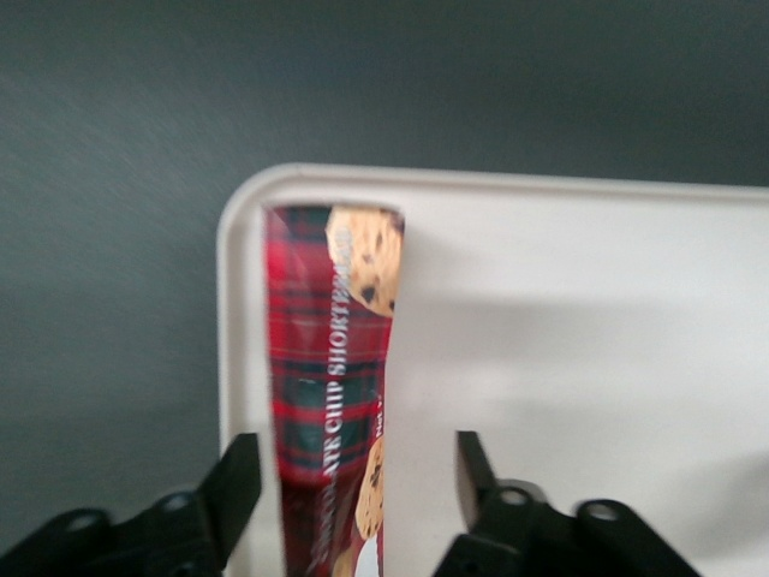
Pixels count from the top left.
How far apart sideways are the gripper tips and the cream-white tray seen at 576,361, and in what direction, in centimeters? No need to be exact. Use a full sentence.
With respect to the gripper tips, the lateral displacement of the cream-white tray seen at 576,361 is 11 cm right.
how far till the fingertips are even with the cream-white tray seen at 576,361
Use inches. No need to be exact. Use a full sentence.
The cream-white tray seen at 576,361 lies ahead of the gripper tips, along the gripper axis, by 3 in.
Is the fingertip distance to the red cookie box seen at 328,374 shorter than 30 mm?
No.
